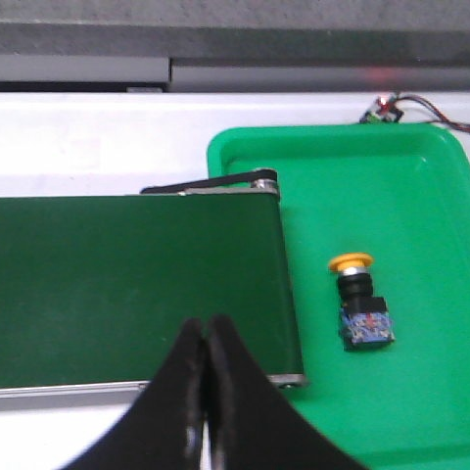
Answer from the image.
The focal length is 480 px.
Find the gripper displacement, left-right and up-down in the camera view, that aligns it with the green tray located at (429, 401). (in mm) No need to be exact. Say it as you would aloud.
right by one hundred seventy-three millimetres, down by one hundred ninety-seven millimetres
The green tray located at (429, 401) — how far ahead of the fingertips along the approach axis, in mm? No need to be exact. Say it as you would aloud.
two hundred fifteen millimetres
